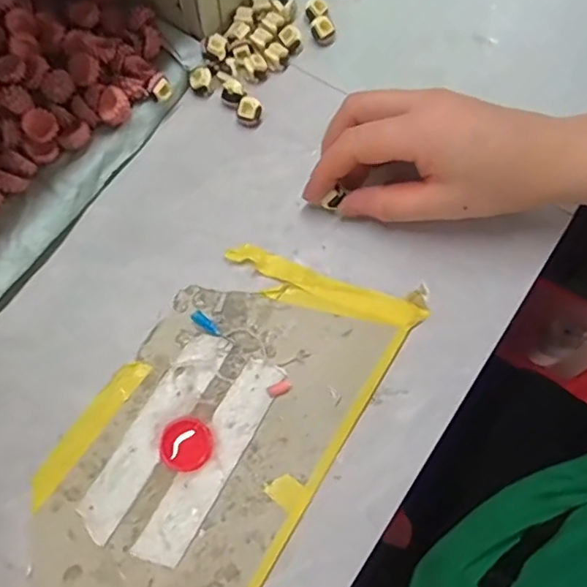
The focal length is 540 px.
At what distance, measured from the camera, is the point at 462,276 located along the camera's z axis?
1.060 ft

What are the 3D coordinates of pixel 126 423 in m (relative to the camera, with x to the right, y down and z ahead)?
(-0.091, 0.071, 0.290)

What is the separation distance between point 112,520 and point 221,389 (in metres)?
0.09

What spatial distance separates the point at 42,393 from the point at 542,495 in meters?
0.35

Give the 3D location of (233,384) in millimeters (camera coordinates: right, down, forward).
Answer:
(-33, 50, 297)

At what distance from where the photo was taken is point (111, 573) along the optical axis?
26.1 cm

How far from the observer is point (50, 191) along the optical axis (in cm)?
33.0

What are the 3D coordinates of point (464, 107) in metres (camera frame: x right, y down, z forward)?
(0.090, -0.098, 0.289)

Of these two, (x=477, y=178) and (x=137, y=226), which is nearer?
(x=477, y=178)

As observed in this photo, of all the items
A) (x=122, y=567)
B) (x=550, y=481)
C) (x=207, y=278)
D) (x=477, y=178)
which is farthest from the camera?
(x=550, y=481)

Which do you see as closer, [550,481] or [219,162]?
[219,162]

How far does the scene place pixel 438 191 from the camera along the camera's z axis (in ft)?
0.98

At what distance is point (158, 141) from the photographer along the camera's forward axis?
0.35 meters

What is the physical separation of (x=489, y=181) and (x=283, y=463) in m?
0.18

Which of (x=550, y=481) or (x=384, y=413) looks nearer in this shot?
(x=384, y=413)

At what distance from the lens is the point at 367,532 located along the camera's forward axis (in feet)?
0.89

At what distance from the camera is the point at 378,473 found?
28.3 cm

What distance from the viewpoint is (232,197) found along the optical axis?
343 mm

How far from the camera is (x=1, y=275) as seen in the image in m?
0.31

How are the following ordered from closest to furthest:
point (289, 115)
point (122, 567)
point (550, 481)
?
point (122, 567) → point (289, 115) → point (550, 481)

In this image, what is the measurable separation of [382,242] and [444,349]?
0.07 meters

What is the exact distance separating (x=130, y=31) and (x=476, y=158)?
238 millimetres

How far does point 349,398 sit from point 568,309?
0.67 metres
